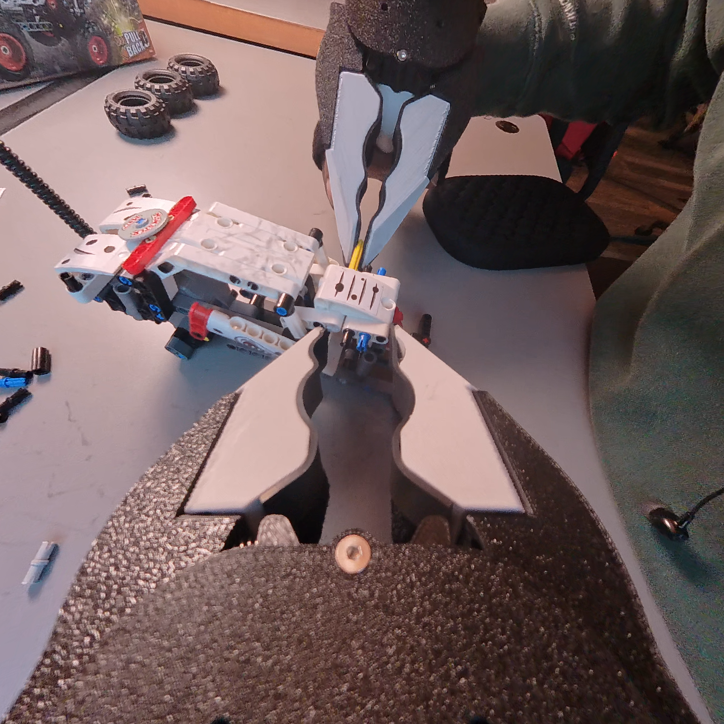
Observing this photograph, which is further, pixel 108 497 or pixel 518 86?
pixel 518 86

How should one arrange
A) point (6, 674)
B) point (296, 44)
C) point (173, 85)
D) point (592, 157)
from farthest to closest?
point (592, 157) → point (296, 44) → point (173, 85) → point (6, 674)

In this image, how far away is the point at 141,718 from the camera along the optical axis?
0.120 ft

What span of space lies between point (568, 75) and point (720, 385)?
26.6 cm

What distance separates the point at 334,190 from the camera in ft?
0.590

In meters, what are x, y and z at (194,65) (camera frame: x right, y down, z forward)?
(-0.206, -0.366, 0.374)

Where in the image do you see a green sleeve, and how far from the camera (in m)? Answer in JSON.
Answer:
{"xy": [646, 352], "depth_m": 0.195}

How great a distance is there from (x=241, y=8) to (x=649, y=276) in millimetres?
650

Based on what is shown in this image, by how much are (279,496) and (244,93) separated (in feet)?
1.694

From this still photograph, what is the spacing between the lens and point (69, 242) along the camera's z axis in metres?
0.236

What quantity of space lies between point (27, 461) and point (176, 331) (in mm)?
97

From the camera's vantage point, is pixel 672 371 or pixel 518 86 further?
pixel 518 86

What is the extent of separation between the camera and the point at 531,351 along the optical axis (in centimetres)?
24.0

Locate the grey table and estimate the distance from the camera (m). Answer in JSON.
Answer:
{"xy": [235, 137], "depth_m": 0.339}

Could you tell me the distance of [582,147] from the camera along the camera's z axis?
2.893 ft

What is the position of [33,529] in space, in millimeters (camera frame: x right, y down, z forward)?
(-157, 80, 145)

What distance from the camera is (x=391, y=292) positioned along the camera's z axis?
15.8 centimetres

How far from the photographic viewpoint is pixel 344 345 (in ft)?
0.488

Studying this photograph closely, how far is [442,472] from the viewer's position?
2.78 inches

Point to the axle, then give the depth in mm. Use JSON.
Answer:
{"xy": [356, 250], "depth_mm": 184}
